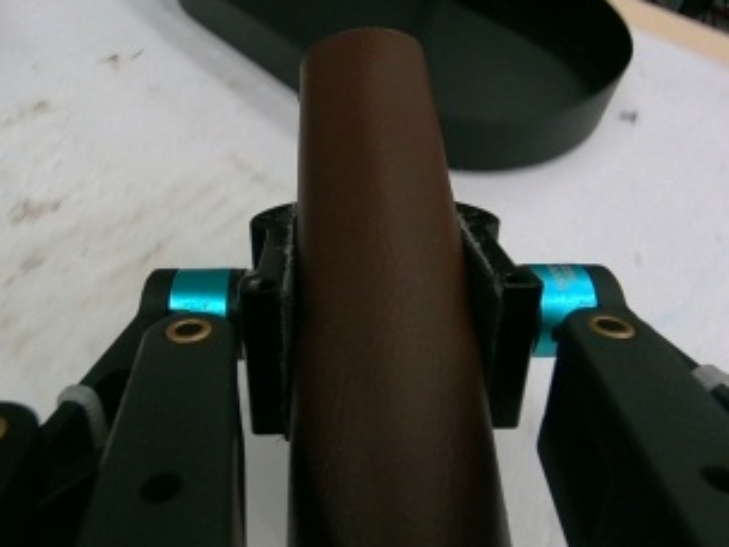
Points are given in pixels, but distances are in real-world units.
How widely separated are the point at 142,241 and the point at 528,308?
6.76 inches

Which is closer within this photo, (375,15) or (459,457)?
(459,457)

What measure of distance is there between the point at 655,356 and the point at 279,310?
0.174 feet

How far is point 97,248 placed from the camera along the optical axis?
20.5 centimetres

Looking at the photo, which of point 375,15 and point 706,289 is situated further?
point 375,15

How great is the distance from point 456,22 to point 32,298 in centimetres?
26.9

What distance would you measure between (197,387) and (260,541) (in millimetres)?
105

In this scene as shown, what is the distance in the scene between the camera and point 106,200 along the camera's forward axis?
0.221m

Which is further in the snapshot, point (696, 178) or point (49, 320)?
point (696, 178)

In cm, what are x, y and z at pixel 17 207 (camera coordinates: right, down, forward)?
(-15.2, -2.9, 21.7)

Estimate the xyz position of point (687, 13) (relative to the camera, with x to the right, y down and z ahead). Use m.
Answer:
(0.896, -0.726, 1.513)

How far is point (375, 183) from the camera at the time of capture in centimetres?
10.1

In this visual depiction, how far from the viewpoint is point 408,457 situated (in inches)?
2.93

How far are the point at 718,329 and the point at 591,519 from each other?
160 mm

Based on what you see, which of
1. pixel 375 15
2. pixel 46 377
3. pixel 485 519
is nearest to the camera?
pixel 485 519

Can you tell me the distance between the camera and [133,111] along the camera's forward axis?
0.258 m

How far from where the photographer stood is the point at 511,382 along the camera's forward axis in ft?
0.293

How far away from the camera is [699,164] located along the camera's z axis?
9.86 inches

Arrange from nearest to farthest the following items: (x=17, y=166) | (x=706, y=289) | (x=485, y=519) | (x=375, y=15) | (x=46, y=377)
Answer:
(x=485, y=519) → (x=46, y=377) → (x=706, y=289) → (x=17, y=166) → (x=375, y=15)

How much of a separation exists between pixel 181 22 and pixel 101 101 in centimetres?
8.3

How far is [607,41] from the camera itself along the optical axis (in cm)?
27.4

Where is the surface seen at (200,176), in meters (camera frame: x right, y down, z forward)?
(-0.075, -0.044, 0.232)

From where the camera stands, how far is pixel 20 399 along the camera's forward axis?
167mm
